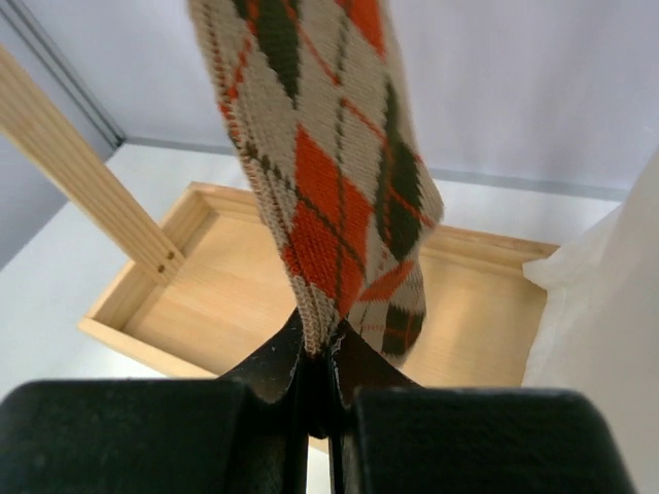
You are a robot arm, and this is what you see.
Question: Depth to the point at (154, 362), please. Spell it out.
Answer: forty centimetres

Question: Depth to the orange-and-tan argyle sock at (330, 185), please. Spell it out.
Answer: eleven centimetres

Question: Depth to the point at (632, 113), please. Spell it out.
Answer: thirty-nine centimetres

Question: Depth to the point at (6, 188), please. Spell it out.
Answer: sixty-eight centimetres

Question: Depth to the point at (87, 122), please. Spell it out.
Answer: seventy-eight centimetres

